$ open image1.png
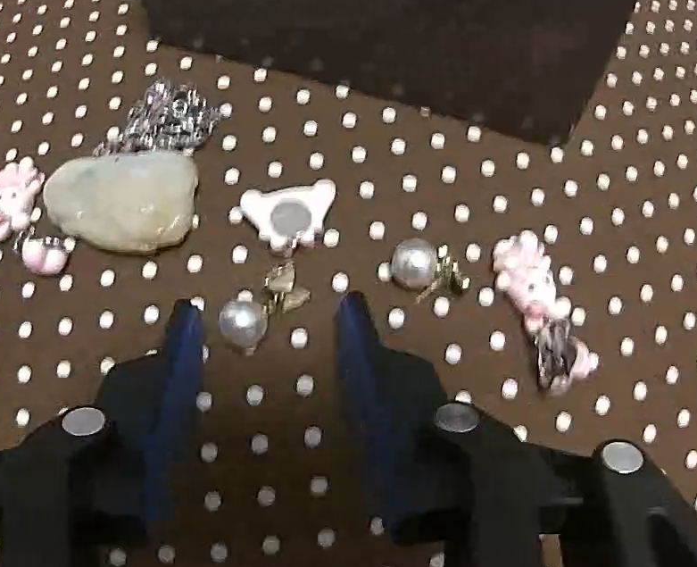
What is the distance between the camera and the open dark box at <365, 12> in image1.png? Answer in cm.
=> around 13.1 centimetres
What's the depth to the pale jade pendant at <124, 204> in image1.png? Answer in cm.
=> around 13.3 centimetres
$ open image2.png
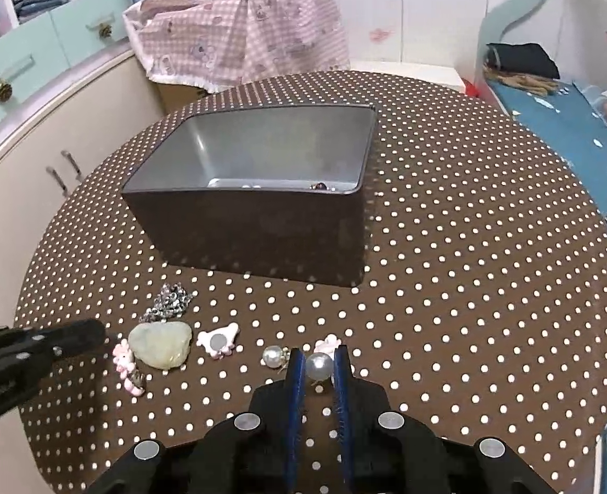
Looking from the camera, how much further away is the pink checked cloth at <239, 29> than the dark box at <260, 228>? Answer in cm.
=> around 60.5 centimetres
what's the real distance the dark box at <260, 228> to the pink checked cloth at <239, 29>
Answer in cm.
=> around 88.6 centimetres
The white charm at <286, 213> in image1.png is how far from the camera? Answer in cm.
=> around 13.8 centimetres
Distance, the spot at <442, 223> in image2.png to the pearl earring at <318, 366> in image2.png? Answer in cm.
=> around 13.6 centimetres
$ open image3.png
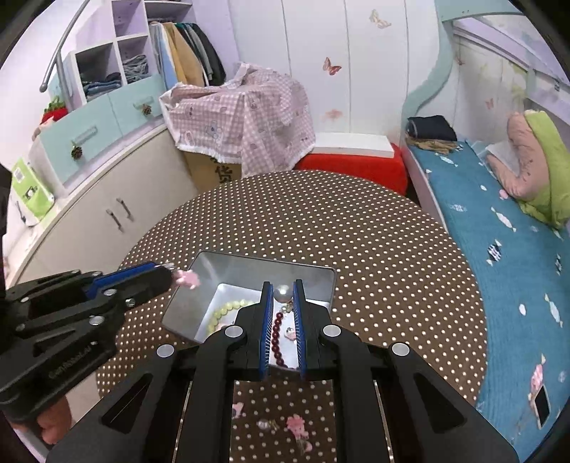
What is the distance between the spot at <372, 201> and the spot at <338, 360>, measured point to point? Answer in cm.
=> around 33.3 centimetres
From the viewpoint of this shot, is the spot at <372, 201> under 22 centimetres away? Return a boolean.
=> false
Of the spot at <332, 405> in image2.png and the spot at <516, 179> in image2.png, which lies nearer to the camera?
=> the spot at <332, 405> in image2.png
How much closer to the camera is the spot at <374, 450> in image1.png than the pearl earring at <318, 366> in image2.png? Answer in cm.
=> 4.9 centimetres
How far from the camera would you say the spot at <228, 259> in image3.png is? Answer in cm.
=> around 22.5 centimetres
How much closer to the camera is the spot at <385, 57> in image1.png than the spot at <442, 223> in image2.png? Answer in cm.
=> 6.4 centimetres
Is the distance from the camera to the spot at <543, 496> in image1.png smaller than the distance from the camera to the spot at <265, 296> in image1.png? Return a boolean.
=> true
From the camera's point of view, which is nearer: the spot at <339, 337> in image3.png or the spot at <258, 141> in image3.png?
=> the spot at <339, 337> in image3.png
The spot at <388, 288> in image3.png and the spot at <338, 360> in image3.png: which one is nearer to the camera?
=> the spot at <338, 360> in image3.png
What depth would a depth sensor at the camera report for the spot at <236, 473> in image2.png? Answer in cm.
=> around 5.7 centimetres
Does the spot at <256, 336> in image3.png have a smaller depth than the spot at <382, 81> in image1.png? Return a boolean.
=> true
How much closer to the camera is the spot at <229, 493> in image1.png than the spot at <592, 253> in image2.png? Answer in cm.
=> 5.2 centimetres
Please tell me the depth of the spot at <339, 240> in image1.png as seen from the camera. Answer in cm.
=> around 14.3 centimetres
